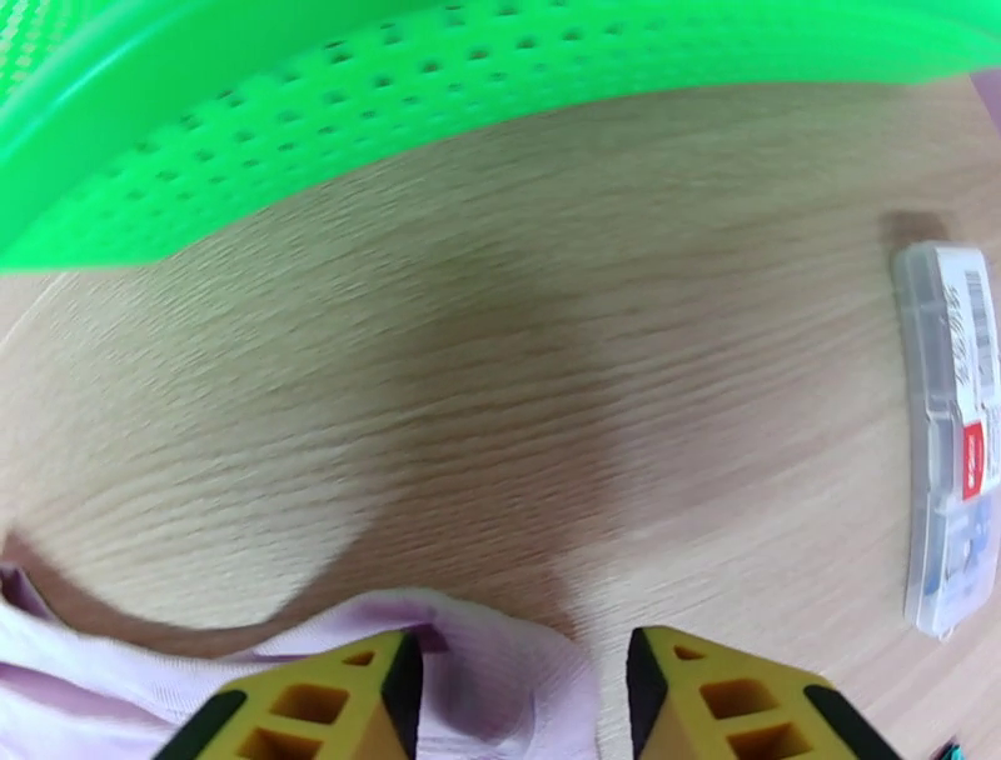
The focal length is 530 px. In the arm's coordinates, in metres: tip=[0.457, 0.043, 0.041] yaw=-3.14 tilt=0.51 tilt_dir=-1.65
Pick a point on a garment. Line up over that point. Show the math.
Garment: pixel (144, 693)
Where the gripper would land: (523, 599)
Error right in the image: about -0.127 m
Error up in the image: about -0.050 m
Image right, in the arm's axes = (cos(yaw), sin(yaw)) = (cos(-3.14), sin(-3.14)) = (-1.000, -0.002)
Image up, in the arm's axes = (-sin(yaw), cos(yaw)) = (0.002, -1.000)
Move = error right * image right + error up * image up = -0.127 * (-1.000, -0.002) + (-0.050) * (0.002, -1.000) = (0.127, 0.050) m
Goal = tip + move = (0.457, 0.043) + (0.127, 0.050) = (0.584, 0.093) m
Distance to move = sqrt(0.127^2 + 0.050^2) = 0.136 m
Lined up to begin with (within 0.02 m)? 0.136 >= 0.02, so no
